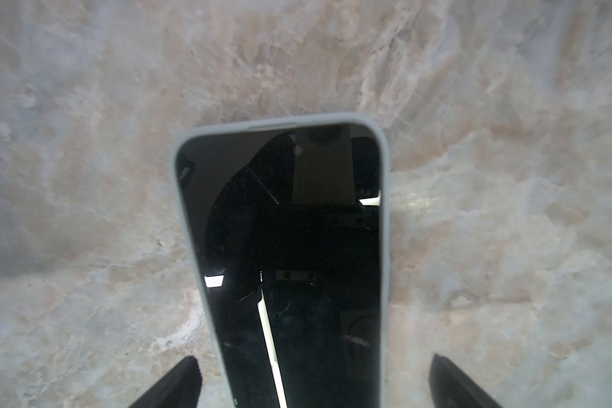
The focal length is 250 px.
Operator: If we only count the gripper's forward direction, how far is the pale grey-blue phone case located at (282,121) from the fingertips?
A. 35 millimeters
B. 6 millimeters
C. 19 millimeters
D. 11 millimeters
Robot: A
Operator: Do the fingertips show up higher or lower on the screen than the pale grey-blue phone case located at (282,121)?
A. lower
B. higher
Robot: A
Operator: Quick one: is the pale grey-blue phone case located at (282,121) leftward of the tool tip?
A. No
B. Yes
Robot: B
